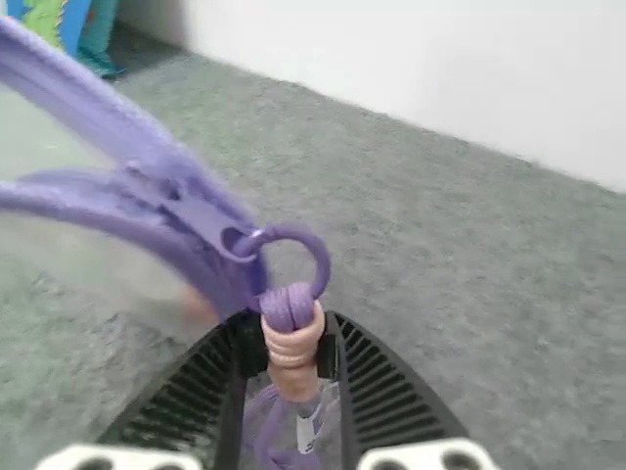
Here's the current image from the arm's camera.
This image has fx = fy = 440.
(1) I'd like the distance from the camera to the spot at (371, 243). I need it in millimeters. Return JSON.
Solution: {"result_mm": 336}
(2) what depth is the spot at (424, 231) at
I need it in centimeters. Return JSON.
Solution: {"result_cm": 34.8}
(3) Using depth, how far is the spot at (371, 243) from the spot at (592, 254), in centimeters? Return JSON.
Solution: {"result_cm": 17.2}
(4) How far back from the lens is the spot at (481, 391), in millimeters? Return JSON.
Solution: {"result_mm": 262}
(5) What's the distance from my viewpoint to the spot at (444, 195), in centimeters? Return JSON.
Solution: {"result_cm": 37.8}
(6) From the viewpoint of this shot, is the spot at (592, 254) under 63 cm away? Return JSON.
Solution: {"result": true}
